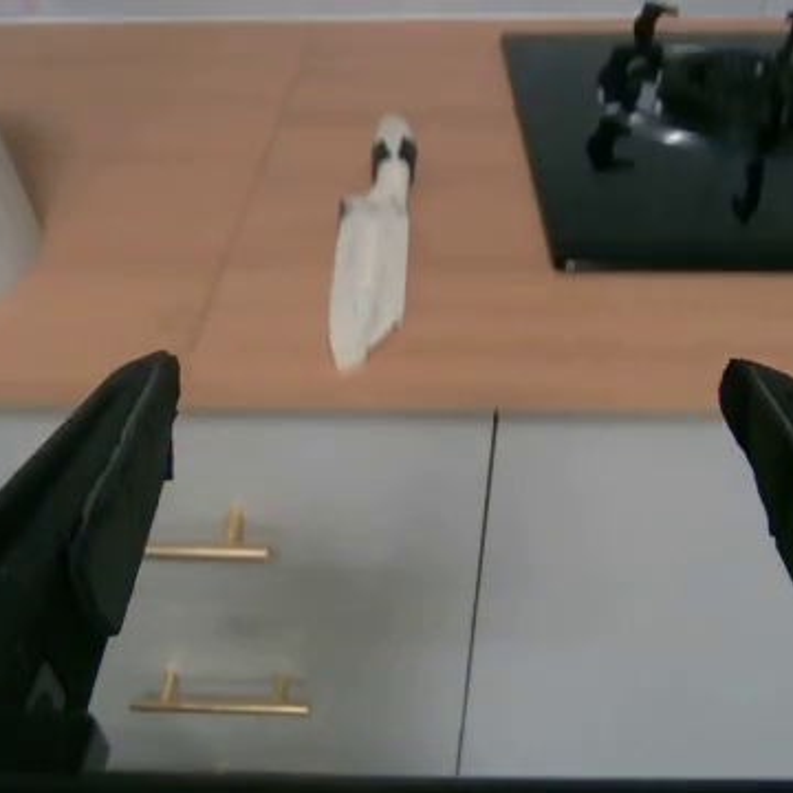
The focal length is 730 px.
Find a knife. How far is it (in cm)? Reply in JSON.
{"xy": [371, 269], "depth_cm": 41.2}
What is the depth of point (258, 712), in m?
0.646
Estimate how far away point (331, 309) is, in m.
0.395
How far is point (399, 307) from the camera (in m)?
0.391
